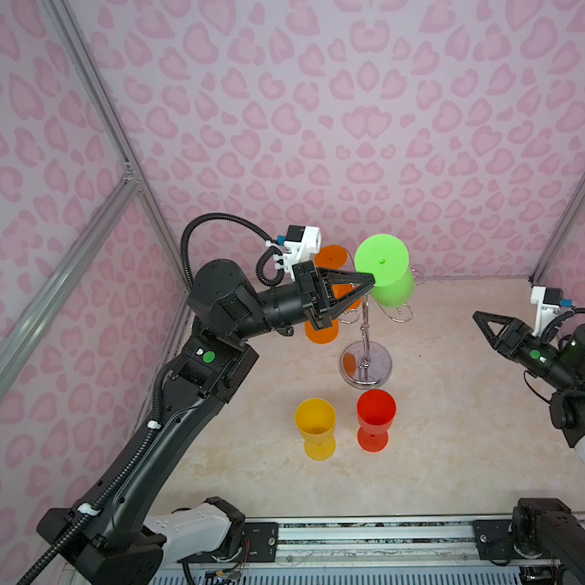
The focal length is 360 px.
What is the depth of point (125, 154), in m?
0.894
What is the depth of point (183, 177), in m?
0.975
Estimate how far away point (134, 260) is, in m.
0.977
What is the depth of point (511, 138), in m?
0.912
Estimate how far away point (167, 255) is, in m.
1.133
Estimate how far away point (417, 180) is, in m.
1.000
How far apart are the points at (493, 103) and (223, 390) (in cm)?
87.1
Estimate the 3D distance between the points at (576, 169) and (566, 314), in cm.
57.9
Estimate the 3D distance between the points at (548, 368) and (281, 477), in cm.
60.5
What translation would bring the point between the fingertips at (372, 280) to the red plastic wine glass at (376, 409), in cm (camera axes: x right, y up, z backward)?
2.9, -25.0, -26.7
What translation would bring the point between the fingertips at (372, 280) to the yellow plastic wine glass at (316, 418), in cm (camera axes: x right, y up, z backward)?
-10.1, -27.9, -30.3
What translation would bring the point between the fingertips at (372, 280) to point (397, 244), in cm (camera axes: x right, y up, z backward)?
3.4, 5.0, 0.2
